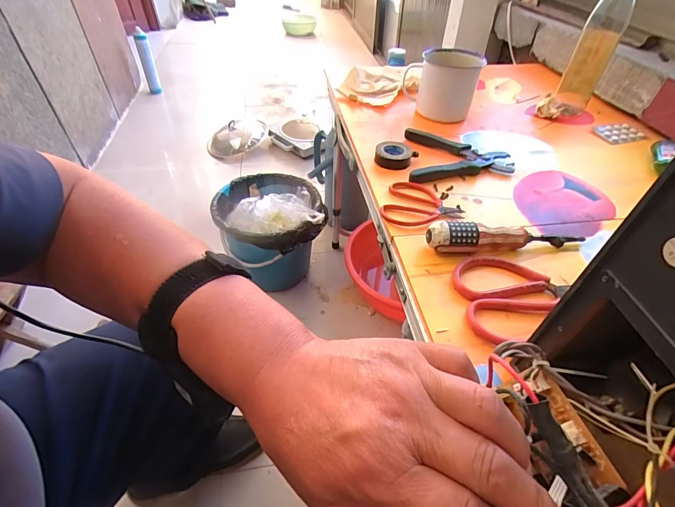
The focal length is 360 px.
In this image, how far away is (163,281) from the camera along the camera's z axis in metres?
0.23

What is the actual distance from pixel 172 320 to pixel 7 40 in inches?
54.42

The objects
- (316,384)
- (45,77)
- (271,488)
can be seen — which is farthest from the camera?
(45,77)

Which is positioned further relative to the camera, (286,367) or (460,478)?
(286,367)

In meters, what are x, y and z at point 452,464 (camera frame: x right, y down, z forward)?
(0.050, 0.092, 0.158)

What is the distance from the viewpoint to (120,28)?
1.95 m

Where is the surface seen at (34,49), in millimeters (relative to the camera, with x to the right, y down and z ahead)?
(-980, -659, 1168)

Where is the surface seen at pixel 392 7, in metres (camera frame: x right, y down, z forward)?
(0.269, -1.192, 1.750)

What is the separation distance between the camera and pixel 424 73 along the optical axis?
0.60 meters

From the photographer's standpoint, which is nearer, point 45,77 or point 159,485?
point 159,485

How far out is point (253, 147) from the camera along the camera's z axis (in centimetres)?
158.2

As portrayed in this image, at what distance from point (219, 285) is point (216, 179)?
5.131 ft

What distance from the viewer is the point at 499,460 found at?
0.16 m

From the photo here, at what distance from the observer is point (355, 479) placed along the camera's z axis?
0.16 meters

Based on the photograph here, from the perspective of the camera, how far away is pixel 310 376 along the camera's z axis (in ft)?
0.64

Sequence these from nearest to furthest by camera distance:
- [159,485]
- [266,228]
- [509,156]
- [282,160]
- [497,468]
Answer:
[497,468]
[509,156]
[159,485]
[266,228]
[282,160]

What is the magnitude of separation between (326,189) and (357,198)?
11.3 centimetres

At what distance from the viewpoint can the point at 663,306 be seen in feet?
0.60

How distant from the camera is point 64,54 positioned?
1315mm

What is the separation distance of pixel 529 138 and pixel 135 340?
0.64 m

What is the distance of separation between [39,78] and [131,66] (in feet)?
3.24

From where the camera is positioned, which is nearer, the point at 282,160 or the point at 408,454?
the point at 408,454

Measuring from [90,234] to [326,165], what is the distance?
907mm
